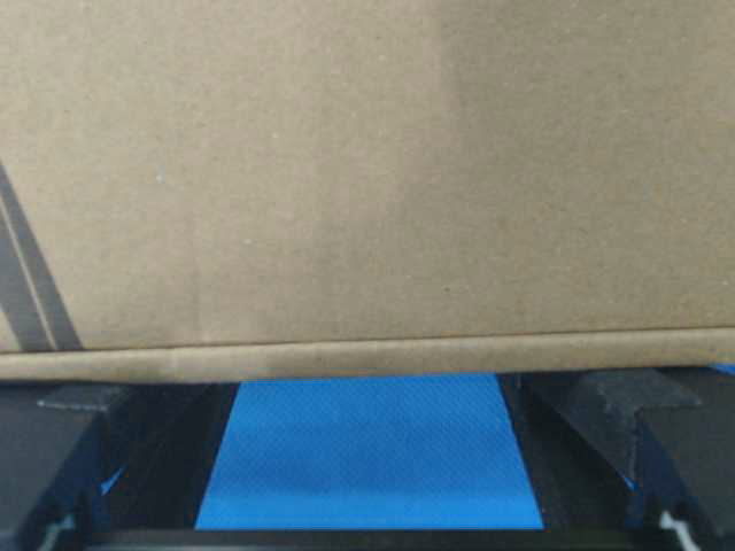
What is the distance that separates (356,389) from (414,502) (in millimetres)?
36

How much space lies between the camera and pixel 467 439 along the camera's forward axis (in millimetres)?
200

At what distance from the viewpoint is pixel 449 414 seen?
19.9cm

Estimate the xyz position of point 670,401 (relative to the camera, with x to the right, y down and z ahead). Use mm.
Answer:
(38, 14, 93)

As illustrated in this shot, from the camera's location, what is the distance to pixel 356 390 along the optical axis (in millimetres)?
197

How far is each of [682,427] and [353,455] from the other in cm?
12.2

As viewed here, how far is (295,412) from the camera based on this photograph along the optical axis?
0.197 metres

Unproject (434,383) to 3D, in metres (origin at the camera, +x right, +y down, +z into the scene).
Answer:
(0.019, 0.026, 0.198)

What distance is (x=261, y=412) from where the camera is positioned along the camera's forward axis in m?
0.196

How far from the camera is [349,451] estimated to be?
19.9 cm

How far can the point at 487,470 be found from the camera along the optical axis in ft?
0.663

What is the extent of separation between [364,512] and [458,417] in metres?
0.037

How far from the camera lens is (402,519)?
0.204 metres

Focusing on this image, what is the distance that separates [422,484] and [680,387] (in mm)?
117

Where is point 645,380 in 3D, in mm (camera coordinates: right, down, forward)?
(37, 12, 98)

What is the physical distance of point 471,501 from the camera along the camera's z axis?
0.668 feet

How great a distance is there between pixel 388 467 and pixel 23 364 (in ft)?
0.398
